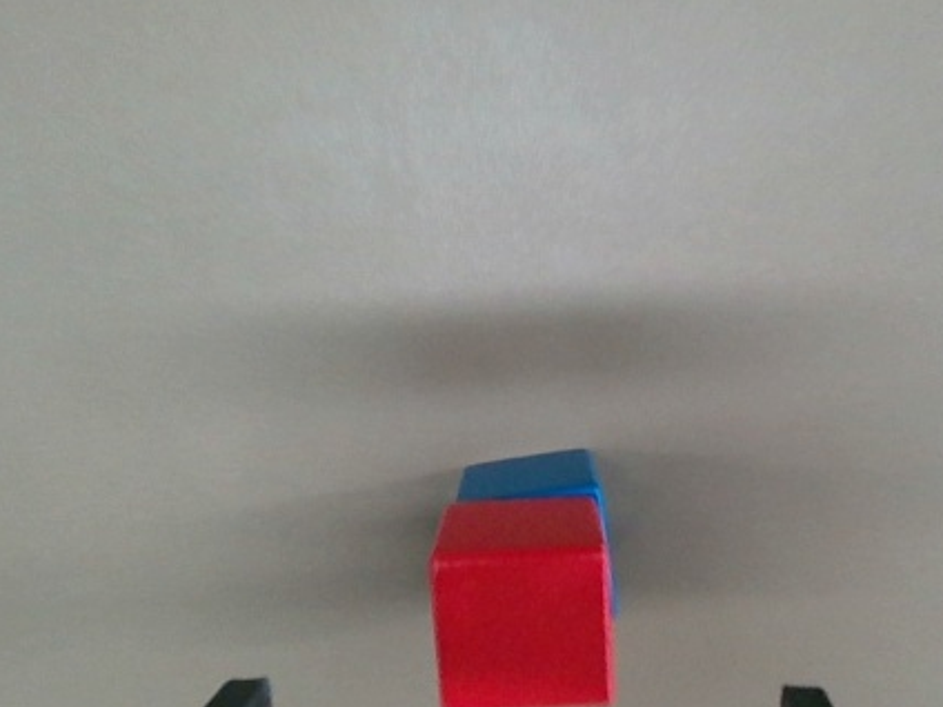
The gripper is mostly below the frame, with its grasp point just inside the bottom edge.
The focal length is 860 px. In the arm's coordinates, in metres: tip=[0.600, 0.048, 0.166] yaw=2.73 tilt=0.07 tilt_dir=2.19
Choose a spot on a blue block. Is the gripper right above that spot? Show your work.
Blue block: at (532, 474)
Spot straight below the gripper: (531, 565)
Offset right in the picture: about 0.000 m
Offset up in the picture: about 0.008 m
Picture right, in the arm's axes = (cos(yaw), sin(yaw)) = (cos(2.73), sin(2.73)) = (-0.916, 0.400)
Picture up, in the arm's axes = (-sin(yaw), cos(yaw)) = (-0.400, -0.916)
Move = offset right * picture right + offset up * picture up = 0.000 * (-0.916, 0.400) + 0.008 * (-0.400, -0.916) = (-0.003, -0.007) m
New position = tip + move = (0.600, 0.048) + (-0.003, -0.007) = (0.597, 0.041) m
Distance to move = sqrt((-0.003)^2 + (-0.007)^2) = 0.008 m
Lined up (within 0.02 m)? 0.008 < 0.02, so yes
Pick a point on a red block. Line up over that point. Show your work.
Red block: at (523, 603)
Spot straight below the gripper: (531, 565)
Offset right in the picture: about -0.003 m
Offset up in the picture: about -0.011 m
Picture right, in the arm's axes = (cos(yaw), sin(yaw)) = (cos(2.73), sin(2.73)) = (-0.916, 0.400)
Picture up, in the arm's axes = (-sin(yaw), cos(yaw)) = (-0.400, -0.916)
Move = offset right * picture right + offset up * picture up = -0.003 * (-0.916, 0.400) + (-0.011) * (-0.400, -0.916) = (0.007, 0.009) m
New position = tip + move = (0.600, 0.048) + (0.007, 0.009) = (0.607, 0.057) m
Distance to move = sqrt(0.007^2 + 0.009^2) = 0.011 m
Lined up before the move (within 0.02 m)? 0.011 < 0.02, so yes
